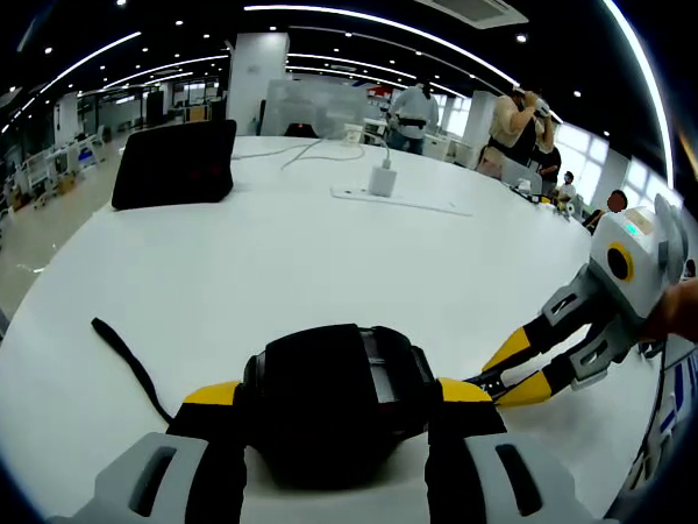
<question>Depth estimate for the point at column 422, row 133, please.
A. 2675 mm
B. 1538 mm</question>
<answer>A. 2675 mm</answer>
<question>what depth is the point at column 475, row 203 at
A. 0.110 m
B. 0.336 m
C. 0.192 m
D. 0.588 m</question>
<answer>D. 0.588 m</answer>
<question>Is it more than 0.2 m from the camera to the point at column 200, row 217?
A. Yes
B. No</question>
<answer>A. Yes</answer>
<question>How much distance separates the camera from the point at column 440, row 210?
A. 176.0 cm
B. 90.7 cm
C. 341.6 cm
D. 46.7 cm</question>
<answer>D. 46.7 cm</answer>
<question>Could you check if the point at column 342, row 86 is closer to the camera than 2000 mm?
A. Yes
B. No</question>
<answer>A. Yes</answer>
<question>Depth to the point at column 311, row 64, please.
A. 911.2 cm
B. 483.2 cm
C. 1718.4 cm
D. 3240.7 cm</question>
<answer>B. 483.2 cm</answer>
